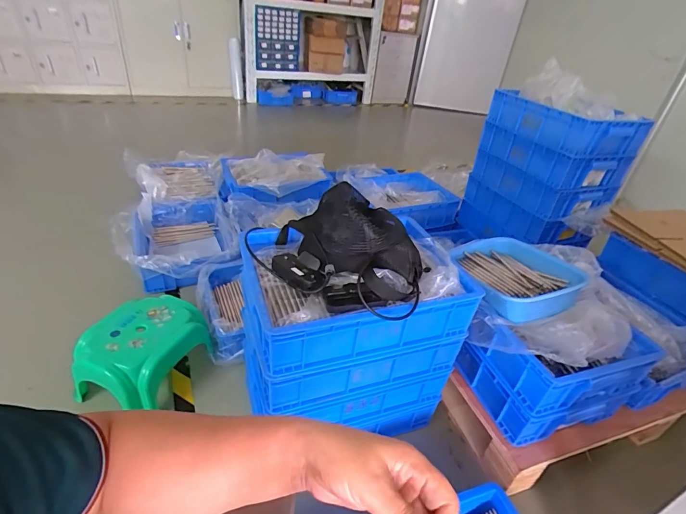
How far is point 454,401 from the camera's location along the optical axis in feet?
3.08

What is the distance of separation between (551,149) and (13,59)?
2.63 m

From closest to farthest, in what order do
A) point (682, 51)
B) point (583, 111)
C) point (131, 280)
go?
point (583, 111), point (131, 280), point (682, 51)

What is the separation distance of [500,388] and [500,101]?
3.154 feet

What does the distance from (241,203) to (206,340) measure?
55.6cm

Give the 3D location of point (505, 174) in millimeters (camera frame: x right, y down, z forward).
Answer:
(557, -284, 1302)

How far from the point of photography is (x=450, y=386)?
37.73 inches

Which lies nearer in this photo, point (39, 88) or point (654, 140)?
point (654, 140)

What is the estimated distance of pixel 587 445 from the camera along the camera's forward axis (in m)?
0.79

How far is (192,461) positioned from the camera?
311 mm

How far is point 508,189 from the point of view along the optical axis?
1303mm

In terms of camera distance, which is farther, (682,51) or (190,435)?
(682,51)

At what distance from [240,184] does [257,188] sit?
61mm

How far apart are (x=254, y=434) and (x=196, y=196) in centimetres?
128.6

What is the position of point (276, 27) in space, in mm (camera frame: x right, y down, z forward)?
(-416, -1448, 2395)

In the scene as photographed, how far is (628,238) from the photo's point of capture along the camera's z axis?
1097 millimetres

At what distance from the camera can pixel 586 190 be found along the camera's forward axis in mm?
1163

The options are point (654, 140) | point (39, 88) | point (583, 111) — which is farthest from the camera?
point (39, 88)

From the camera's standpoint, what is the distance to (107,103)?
7.074ft

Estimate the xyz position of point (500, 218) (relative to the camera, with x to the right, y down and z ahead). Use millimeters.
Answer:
(550, -133, 1328)

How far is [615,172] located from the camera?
3.801ft

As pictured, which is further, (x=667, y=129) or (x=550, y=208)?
(x=667, y=129)

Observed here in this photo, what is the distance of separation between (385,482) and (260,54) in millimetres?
2756
